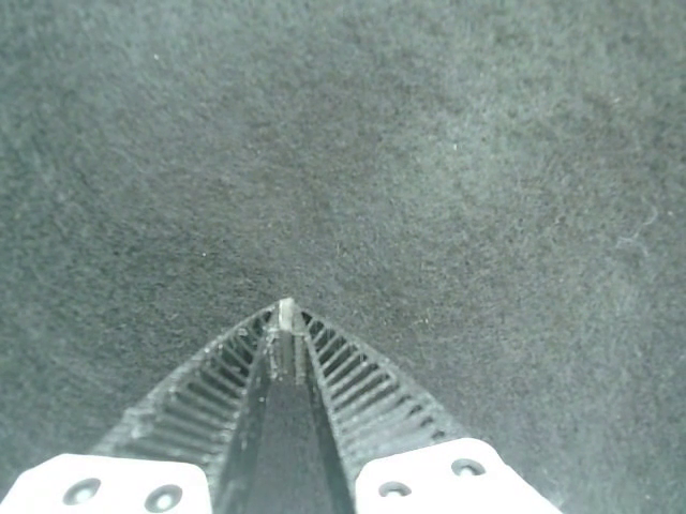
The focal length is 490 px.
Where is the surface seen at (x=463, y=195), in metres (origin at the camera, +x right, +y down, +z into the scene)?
(0.036, -0.015, 0.133)

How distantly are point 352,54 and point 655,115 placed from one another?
8.8cm

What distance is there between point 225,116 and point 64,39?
0.046 metres

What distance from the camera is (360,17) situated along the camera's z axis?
132mm

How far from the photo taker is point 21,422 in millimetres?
122

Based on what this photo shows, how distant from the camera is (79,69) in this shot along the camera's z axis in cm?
12.7

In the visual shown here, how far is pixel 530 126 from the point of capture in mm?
135

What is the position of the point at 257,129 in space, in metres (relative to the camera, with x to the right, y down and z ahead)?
(-0.020, -0.032, 0.130)

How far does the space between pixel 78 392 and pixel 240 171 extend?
70 mm

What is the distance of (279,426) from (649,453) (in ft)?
0.341

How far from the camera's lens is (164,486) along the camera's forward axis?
69 mm

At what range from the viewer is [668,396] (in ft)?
0.451

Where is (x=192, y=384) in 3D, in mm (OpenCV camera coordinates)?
(-28, 27, 97)

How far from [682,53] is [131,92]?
0.154 metres

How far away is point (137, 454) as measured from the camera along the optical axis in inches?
3.10

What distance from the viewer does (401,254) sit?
0.432 ft

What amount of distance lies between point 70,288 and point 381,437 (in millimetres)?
88

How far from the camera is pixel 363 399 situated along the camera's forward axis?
0.315 ft
